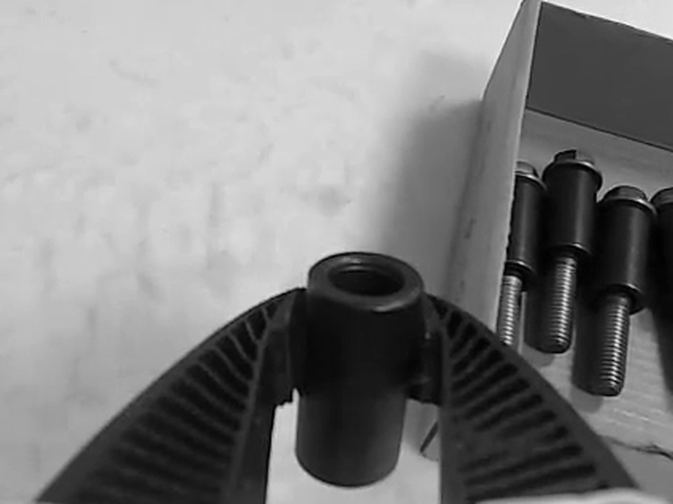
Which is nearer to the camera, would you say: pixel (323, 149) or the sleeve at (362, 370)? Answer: the sleeve at (362, 370)
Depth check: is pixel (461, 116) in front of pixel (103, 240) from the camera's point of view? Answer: no
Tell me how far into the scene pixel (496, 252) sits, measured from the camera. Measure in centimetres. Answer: 17.5 centimeters
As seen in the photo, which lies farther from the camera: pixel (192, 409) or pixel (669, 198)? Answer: pixel (669, 198)
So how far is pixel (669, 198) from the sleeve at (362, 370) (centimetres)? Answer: 16.5 centimeters
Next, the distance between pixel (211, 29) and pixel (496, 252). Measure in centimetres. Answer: 16.5 centimeters
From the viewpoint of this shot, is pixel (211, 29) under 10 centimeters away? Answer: no
